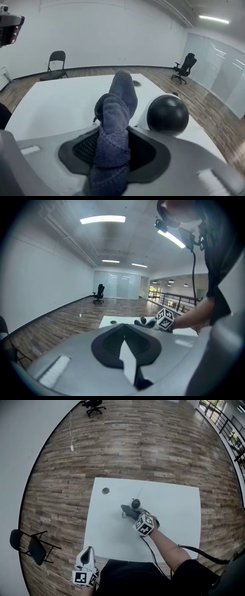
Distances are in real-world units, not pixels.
Can you estimate how far the point at (152,69) is from the point at (173,74)?
0.83 m.
Verify: the point at (104,24) has smaller depth from the camera than the point at (173,74).
Yep.
From this vantage point, how far off is the point at (95,36)?
1.70 m.
Quick one: depth of the point at (52,122)?
0.13 m.
Would you say the point at (53,77) sits under 2.2 m away from the camera?
Yep.
